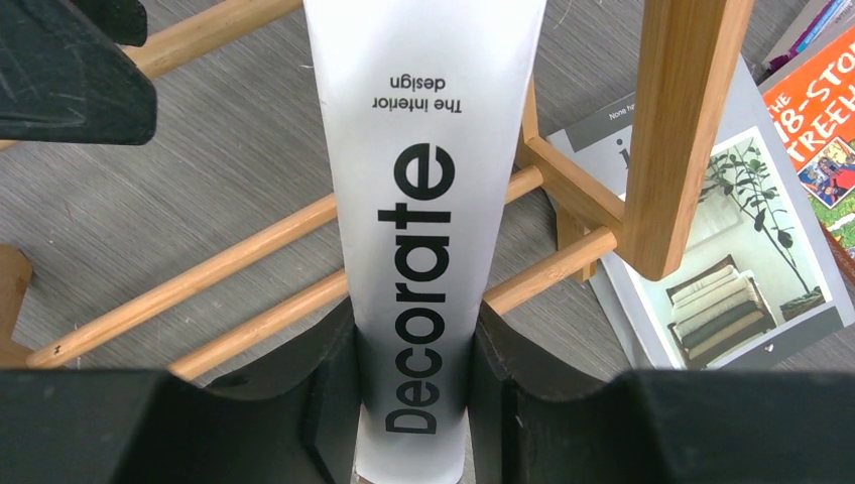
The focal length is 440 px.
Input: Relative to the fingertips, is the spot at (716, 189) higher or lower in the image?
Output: higher
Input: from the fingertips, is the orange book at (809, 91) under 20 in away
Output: yes
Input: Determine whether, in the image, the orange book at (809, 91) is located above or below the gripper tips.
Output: above
